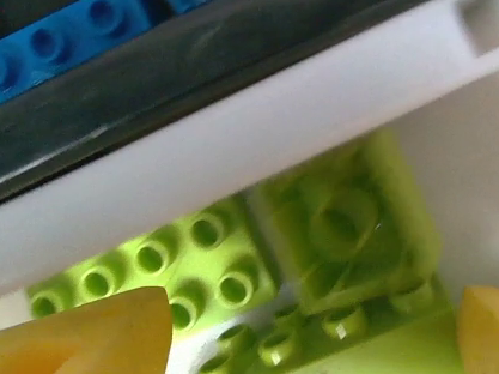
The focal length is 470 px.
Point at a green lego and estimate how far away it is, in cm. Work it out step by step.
Position in the image: (352, 225)
Endpoints: (279, 258), (419, 196)
Apparent size = sqrt((419 - 279)**2 + (258 - 196)**2) = 153 px
Actual size ~ 3.6 cm
Depth = focal length * actual size / apparent size = 470 * 3.6 / 153 = 11.1 cm
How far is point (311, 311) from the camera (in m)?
0.108
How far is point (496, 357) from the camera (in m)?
0.076
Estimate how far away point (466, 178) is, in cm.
13.0
